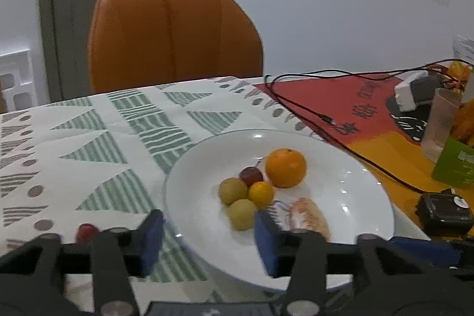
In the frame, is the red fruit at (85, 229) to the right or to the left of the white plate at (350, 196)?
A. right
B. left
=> B
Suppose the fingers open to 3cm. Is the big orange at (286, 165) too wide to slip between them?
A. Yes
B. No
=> A
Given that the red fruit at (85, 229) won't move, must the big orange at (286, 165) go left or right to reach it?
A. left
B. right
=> A
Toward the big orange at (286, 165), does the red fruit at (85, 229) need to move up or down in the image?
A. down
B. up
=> B
